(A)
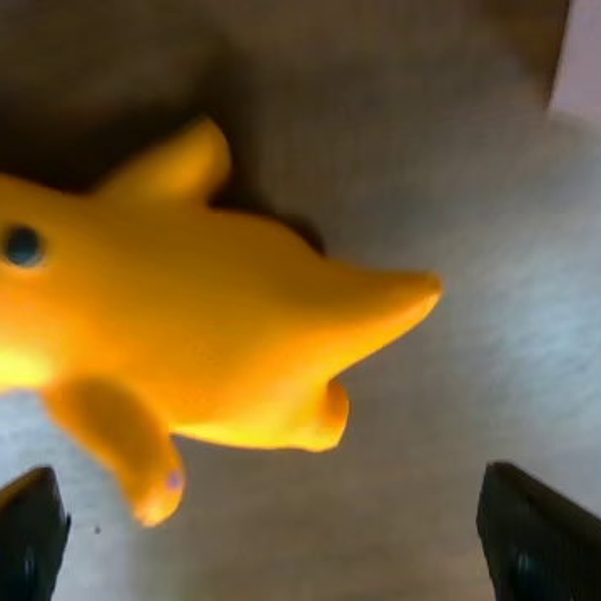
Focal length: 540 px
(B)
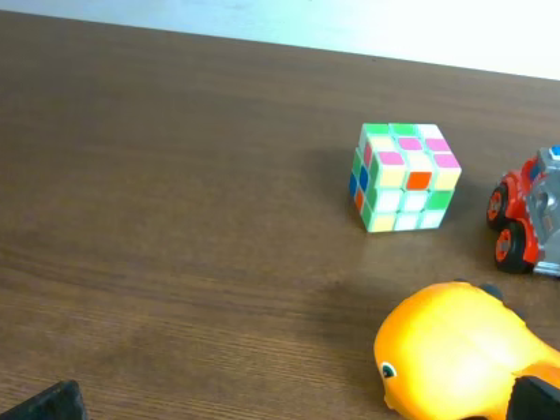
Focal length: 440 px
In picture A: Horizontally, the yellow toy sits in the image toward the left.
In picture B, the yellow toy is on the right.
